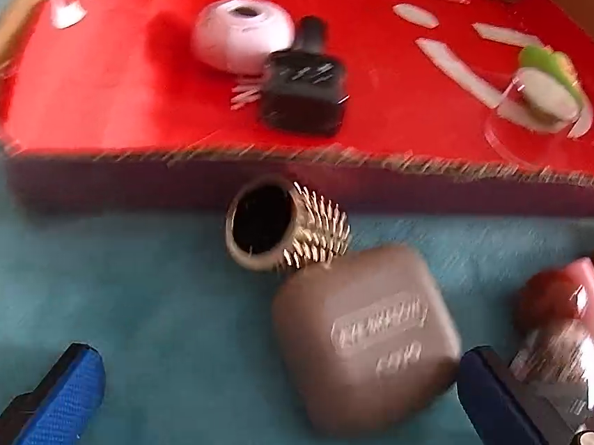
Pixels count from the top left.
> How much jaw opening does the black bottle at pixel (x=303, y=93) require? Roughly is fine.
It's about 3cm across.
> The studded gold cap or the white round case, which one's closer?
The studded gold cap is nearer the lens.
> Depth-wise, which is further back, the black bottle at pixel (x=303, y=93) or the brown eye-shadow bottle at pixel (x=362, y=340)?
That would be the black bottle.
